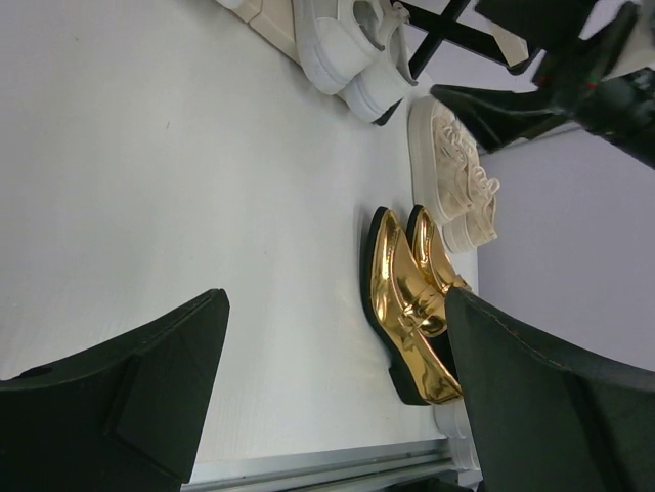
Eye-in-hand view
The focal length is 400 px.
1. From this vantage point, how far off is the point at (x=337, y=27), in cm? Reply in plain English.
Measured from the camera, the point at (x=337, y=27) is 42.0 cm away.
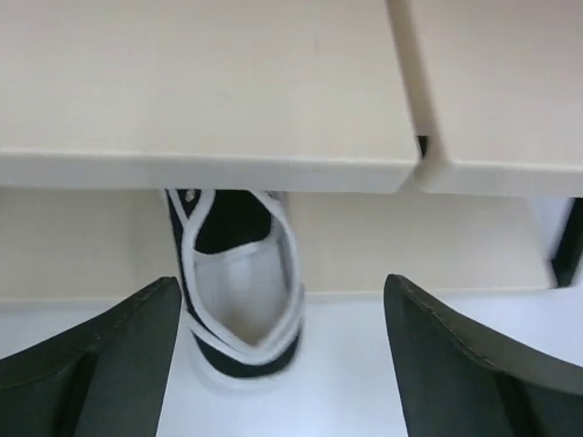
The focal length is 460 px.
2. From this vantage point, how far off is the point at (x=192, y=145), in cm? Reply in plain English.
Measured from the camera, the point at (x=192, y=145) is 13.7 cm away.
